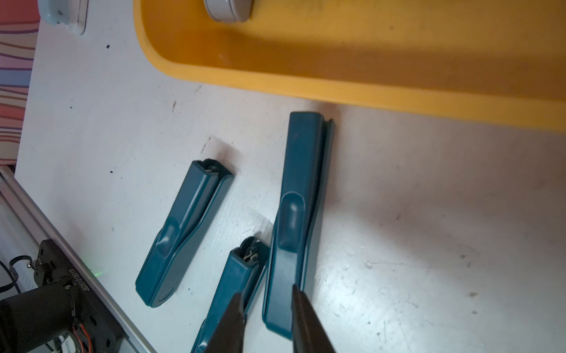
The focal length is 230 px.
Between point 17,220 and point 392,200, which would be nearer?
point 392,200

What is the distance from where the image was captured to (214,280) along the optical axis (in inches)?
8.40

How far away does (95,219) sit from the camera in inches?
11.26

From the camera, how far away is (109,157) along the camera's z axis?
10.77 inches

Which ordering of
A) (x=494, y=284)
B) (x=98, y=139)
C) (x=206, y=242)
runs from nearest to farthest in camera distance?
1. (x=494, y=284)
2. (x=206, y=242)
3. (x=98, y=139)

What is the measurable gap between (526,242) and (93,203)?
0.415m

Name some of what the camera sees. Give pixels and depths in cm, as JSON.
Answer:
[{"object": "storage box", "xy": [307, 81], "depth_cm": 9.9}]

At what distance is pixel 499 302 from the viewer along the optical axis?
0.135 m

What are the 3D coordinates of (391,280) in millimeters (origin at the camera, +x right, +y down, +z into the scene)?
(73, 66, 156)

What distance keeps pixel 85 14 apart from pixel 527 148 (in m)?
0.464

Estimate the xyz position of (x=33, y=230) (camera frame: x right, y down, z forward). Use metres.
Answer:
(-0.414, 0.083, 0.355)

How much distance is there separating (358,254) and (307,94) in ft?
0.378

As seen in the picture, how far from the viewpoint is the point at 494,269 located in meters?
0.135

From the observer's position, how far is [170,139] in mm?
233

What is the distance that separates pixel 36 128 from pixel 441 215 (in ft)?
1.790

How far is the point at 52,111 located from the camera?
328 mm

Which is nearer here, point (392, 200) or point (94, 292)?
point (392, 200)

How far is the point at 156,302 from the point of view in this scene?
20.9 centimetres
